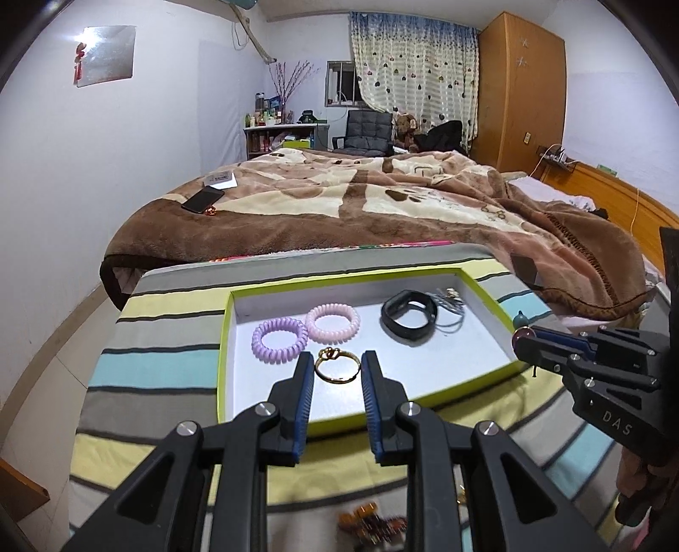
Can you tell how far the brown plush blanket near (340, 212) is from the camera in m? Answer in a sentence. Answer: It's about 0.700m away.
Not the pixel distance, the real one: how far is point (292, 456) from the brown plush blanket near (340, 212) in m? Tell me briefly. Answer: Straight line: 0.690m.
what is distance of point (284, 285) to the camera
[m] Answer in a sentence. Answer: Point (284, 285) sits about 0.268m away.
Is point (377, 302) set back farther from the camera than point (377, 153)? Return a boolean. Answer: False
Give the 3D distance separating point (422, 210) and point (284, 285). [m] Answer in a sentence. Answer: It comes to 0.609m.
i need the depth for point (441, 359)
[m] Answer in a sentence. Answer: It's 0.230m away.
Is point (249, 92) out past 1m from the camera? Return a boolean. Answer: True
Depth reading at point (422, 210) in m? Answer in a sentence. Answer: The depth is 0.733m.
